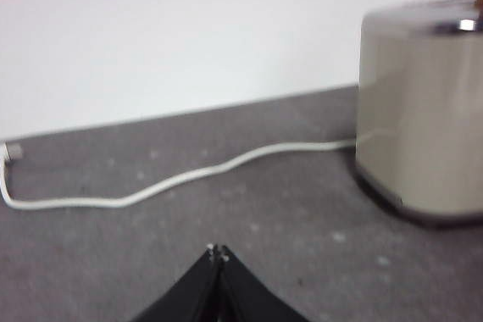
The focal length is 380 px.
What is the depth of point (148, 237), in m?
0.39
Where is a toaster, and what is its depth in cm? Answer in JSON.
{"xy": [424, 104], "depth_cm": 29.8}
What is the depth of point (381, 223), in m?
0.36
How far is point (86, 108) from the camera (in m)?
0.71
